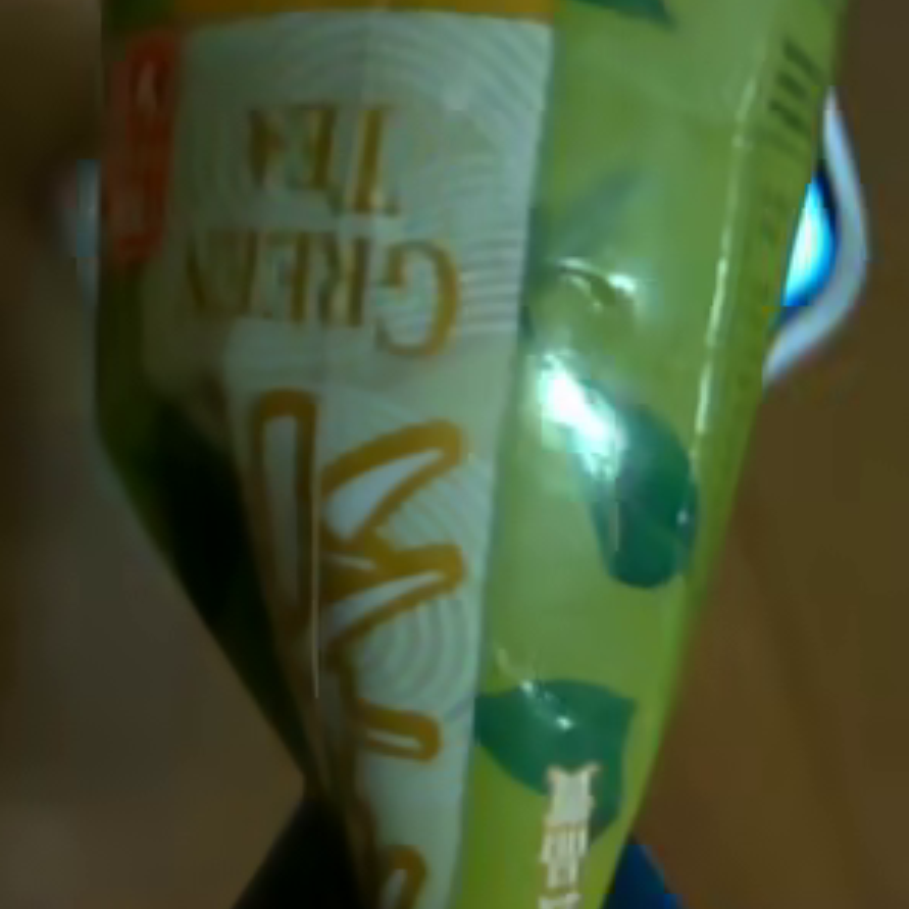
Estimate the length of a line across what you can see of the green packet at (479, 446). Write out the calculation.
Real span ≈ 4.4 cm
Edge pixels: (109, 441), (743, 451)
Apparent span = √((743 - 109)² + (451 - 441)²) = 634 px
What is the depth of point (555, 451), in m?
0.061
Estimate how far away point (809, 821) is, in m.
0.346
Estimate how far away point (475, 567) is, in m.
0.061
